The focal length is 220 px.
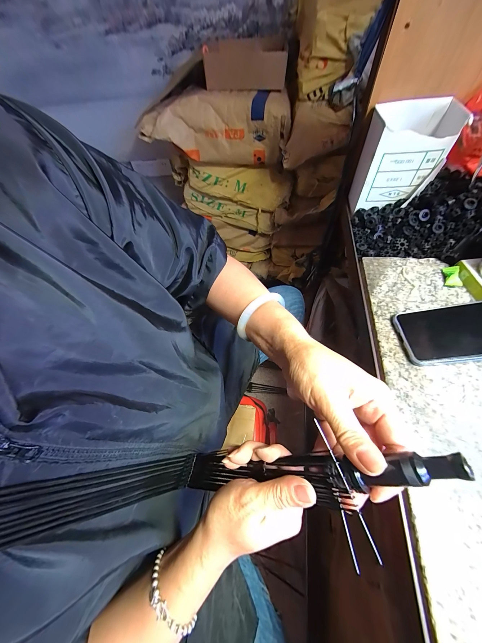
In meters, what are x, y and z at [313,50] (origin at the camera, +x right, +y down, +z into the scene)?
(0.214, -0.794, 0.642)

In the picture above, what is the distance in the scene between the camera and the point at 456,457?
12.1 cm

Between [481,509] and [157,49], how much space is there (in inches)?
69.86

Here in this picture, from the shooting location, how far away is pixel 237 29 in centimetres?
91.8

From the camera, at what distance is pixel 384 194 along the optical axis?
420 millimetres

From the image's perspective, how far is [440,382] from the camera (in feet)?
0.85

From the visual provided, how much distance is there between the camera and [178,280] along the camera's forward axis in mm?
283

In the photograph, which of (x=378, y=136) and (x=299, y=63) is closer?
(x=378, y=136)

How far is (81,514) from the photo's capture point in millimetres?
162

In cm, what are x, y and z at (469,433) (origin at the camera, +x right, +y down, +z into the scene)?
(24.1, 11.8, 23.0)

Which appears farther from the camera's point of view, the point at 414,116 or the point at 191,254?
the point at 414,116

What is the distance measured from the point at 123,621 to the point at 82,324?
240 mm

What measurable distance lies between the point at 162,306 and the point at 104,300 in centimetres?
7.2

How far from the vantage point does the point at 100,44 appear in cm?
104.0

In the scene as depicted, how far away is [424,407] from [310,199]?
3.202ft

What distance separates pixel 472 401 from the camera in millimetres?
248

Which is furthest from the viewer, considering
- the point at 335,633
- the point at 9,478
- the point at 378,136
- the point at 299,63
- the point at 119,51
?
the point at 119,51

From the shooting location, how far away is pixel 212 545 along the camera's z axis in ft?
0.58

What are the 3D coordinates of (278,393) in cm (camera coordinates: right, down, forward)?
(17.4, 33.5, 102.2)

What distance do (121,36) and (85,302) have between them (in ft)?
5.39

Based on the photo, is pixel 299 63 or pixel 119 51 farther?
pixel 119 51

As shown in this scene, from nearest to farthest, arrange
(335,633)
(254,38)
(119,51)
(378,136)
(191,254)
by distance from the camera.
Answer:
(191,254) < (378,136) < (335,633) < (254,38) < (119,51)

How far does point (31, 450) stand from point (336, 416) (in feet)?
0.64
